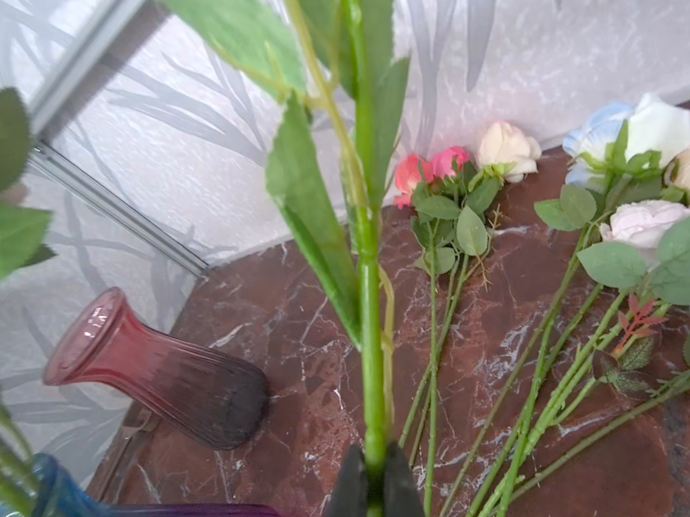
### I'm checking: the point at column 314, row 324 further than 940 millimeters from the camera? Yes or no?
No

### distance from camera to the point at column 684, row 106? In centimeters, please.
34.2 centimeters

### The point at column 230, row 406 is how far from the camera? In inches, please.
17.3 inches

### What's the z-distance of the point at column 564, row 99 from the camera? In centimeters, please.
41.8 centimeters

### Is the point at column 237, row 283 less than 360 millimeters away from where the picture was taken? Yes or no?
No

